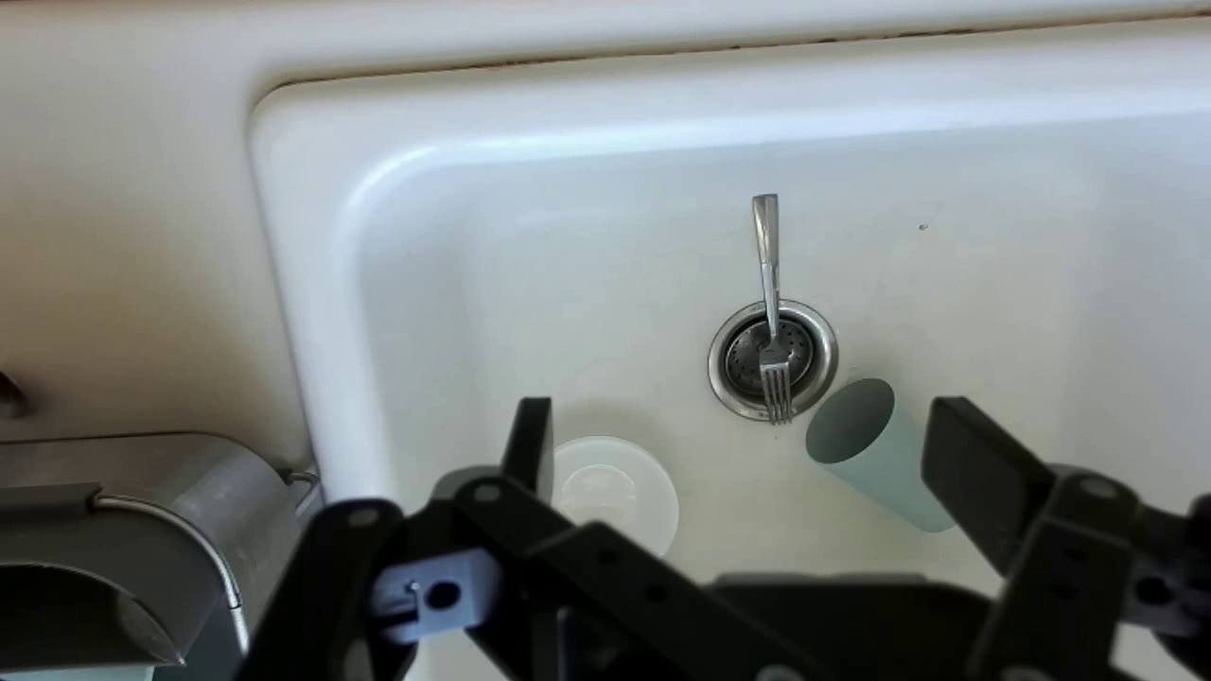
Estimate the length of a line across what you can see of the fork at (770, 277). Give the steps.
True size ≈ 19.8 cm
Edge pixels: (767, 194), (777, 423)
Size in pixels = √((777 - 767)² + (423 - 194)²) = 229 px
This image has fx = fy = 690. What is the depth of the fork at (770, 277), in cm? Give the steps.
Depth = focal length · true size / size in pixels = 690 · 19.8 / 229 = 59.7 cm
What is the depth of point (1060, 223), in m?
0.546
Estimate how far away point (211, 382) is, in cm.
41.1
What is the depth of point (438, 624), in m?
0.115
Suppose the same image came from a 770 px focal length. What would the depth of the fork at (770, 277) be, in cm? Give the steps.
Depth = focal length · true size / size in pixels = 770 · 19.8 / 229 = 66.6 cm
